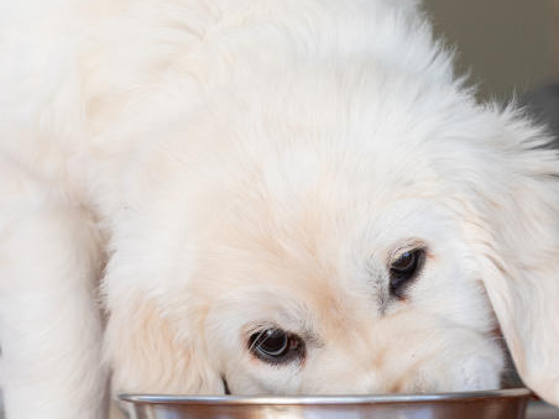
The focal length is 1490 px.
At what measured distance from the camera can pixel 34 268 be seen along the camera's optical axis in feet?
6.25

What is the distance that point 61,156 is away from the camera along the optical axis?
1822mm

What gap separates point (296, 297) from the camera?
4.96 ft

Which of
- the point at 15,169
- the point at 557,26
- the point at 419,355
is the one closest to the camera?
the point at 419,355

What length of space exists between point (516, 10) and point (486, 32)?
0.20 m

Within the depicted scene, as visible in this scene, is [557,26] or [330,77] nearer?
[330,77]

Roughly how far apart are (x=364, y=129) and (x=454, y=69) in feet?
1.08

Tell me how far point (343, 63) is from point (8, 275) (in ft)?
1.80

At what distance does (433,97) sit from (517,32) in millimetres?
6675

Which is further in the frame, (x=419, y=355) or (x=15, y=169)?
(x=15, y=169)

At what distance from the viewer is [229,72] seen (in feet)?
5.57

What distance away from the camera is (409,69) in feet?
5.72

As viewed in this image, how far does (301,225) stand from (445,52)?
0.46 m

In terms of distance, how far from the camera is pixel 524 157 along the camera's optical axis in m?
1.73

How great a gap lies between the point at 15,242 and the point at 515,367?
0.65m

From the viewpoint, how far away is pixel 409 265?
5.17 ft

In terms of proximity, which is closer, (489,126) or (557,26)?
(489,126)

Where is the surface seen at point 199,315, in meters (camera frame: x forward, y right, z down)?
(1.58, -0.08, 0.11)

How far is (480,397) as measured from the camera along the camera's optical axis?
1.48 meters

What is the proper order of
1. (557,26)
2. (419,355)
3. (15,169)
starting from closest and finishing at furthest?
(419,355) < (15,169) < (557,26)

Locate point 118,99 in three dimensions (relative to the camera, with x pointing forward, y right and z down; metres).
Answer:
(1.76, -0.19, -0.13)

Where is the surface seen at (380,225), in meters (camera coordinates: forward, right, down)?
(1.52, 0.10, 0.02)

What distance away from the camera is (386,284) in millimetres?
1536
